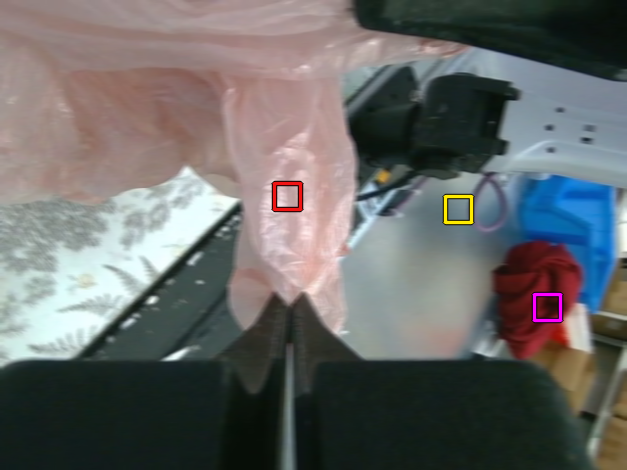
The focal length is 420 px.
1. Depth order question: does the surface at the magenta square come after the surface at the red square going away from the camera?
Yes
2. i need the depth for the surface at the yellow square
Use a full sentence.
Looking through the camera, the surface at the yellow square is about 64.0 cm away.
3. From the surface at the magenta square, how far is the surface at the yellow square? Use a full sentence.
Taking depth into account, the surface at the magenta square and the surface at the yellow square are 24.6 cm apart.
